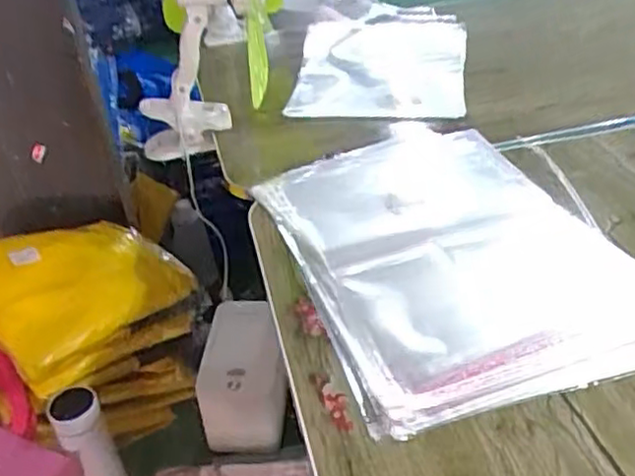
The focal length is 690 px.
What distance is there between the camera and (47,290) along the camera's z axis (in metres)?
0.93

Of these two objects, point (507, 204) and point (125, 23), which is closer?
point (507, 204)

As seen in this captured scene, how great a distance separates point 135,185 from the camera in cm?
123.9

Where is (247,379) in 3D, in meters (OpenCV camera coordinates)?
(-0.100, 0.203, 0.986)

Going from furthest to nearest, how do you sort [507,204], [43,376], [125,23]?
[125,23], [43,376], [507,204]

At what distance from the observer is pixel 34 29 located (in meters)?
0.94

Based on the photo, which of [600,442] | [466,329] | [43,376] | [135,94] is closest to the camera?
[600,442]

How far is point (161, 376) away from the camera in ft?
3.53

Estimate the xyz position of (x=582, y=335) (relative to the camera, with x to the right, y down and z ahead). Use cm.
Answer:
(23.4, 8.7, 60.6)

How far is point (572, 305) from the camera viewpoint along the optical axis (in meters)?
0.63

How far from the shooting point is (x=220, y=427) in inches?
41.15

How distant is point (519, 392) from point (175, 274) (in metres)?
0.59

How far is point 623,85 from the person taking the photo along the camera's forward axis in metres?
1.23

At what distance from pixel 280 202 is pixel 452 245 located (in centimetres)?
20.0

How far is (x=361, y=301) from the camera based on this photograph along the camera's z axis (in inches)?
26.39

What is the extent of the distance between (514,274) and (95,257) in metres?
0.60

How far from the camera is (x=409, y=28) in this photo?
1.21m

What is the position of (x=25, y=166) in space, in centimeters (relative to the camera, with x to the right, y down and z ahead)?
(-45.9, -11.2, 108.0)

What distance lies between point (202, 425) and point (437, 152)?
549 millimetres

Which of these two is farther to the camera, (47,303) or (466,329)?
(47,303)

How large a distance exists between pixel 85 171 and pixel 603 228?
0.74 m

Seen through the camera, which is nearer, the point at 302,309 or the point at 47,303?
the point at 302,309

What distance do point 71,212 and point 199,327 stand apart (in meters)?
0.28
